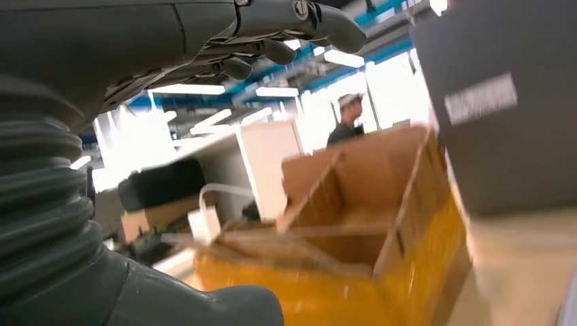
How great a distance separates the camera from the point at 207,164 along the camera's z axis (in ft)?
2.90

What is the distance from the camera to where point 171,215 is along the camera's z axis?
2.567 ft
